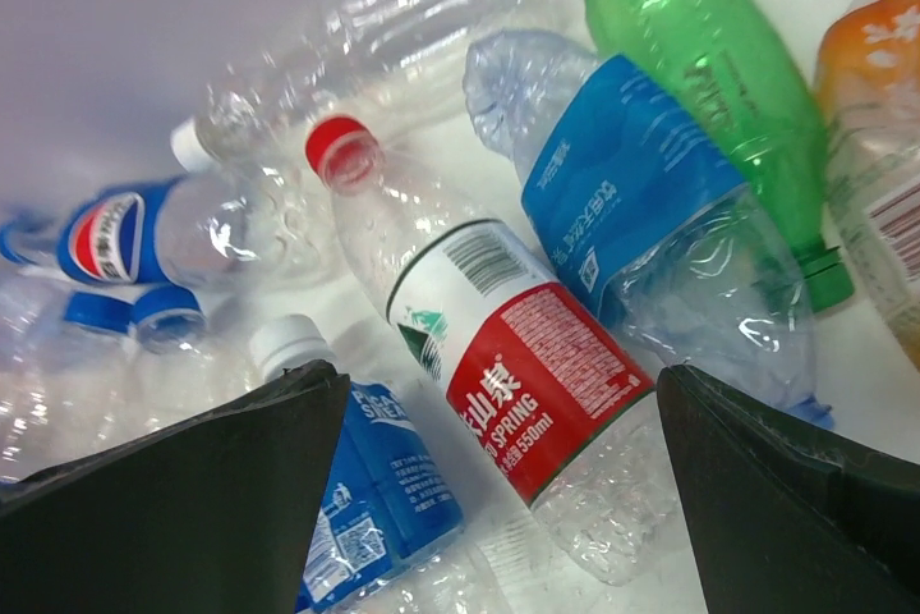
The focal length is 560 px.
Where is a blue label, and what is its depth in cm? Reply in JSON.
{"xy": [633, 172], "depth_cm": 19.1}
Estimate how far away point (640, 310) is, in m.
0.200
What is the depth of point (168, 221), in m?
0.268
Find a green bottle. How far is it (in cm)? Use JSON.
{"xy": [704, 45], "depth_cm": 18.8}
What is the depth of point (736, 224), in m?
0.182
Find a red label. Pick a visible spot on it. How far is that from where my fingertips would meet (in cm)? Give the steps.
Where the fingertips would meet: pixel (499, 374), depth ≈ 14.9 cm
Red label: pixel (547, 380), depth ≈ 17.8 cm
Forward = object depth - fingertip depth = 17.8 - 14.9 = 2.9 cm
Right of the fingertips ≈ 1.5 cm
Down from the fingertips ≈ 0.6 cm
Straight-line distance = √(forward² + right² + down²) = √(2.9² + 1.5² + 0.6²) = 3.3 cm
